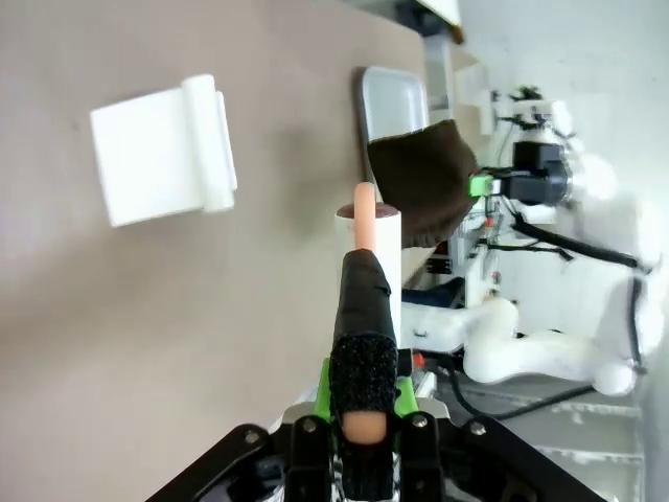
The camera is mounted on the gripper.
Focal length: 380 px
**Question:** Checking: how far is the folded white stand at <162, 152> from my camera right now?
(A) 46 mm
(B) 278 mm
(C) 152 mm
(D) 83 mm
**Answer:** B

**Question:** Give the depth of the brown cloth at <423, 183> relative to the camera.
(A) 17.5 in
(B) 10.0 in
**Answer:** A

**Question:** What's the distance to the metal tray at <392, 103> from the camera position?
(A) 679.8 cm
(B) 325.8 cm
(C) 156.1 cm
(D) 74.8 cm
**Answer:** D

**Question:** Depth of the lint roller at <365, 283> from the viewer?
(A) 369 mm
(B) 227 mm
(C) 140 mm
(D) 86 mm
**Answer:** C

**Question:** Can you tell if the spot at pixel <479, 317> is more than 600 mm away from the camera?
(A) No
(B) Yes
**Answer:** B

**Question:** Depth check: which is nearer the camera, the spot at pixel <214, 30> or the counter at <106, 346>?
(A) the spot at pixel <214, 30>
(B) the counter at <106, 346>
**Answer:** B

